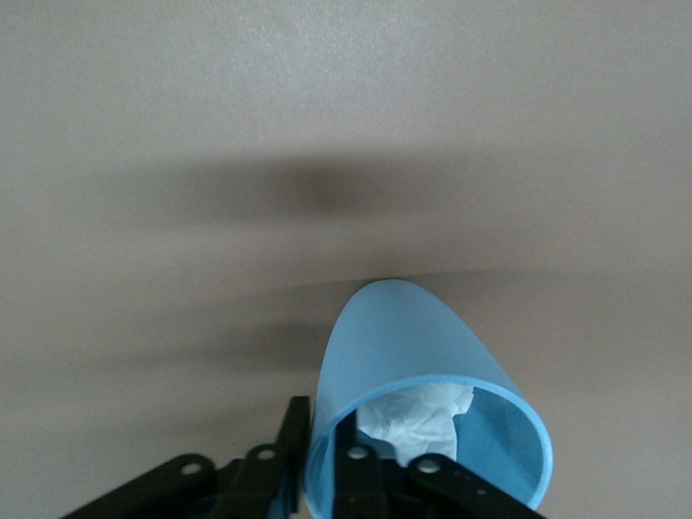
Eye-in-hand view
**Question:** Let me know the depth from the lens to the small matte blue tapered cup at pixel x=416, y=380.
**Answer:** 12.6 cm.

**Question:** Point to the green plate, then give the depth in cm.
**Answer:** I can't tell, because I don't see any green plate.

